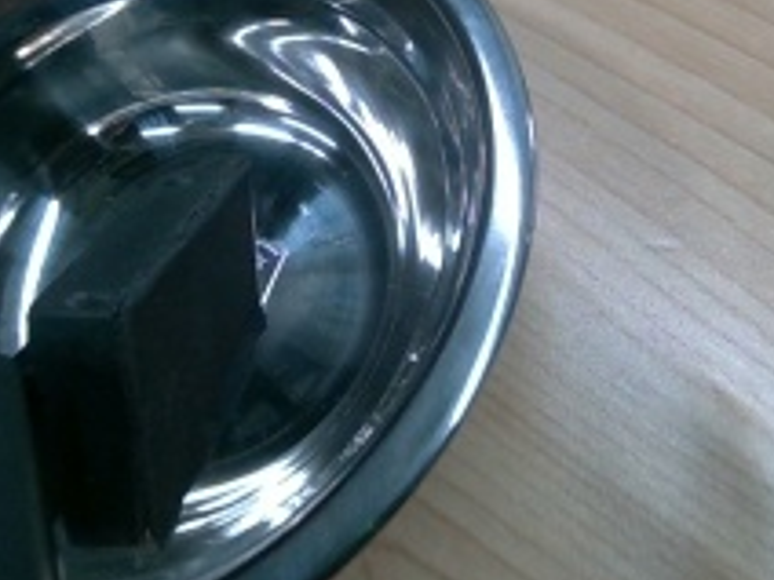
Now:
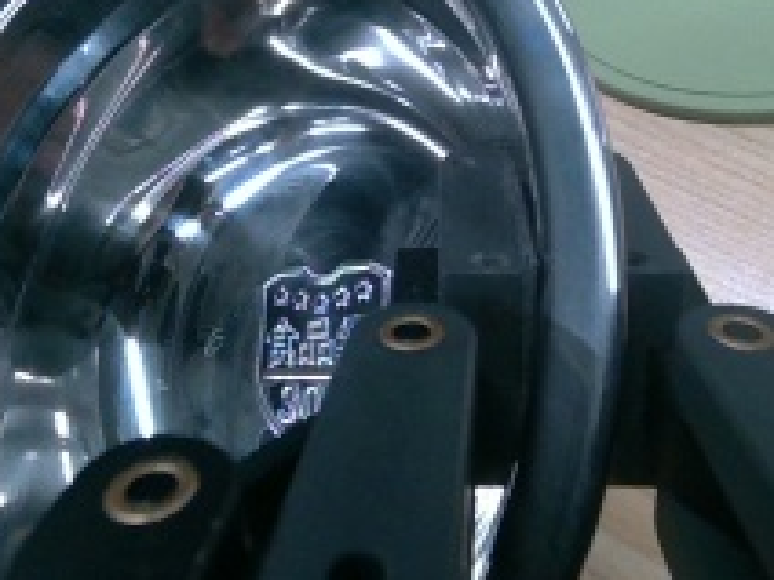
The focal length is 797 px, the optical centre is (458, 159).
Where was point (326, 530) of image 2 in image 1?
on the gripper
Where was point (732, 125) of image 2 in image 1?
out of view
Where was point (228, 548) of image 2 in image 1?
on the gripper
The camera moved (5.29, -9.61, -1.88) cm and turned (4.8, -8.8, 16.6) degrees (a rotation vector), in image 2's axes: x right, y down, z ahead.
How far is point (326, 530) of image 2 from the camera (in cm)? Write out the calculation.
Same point in image 1: it moves with the camera, so can't triangulate
Depth ≈ 5.0 cm
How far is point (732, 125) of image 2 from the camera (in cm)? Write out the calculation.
Same point in image 1: out of view, so can't triangulate
Depth ≈ 20.5 cm
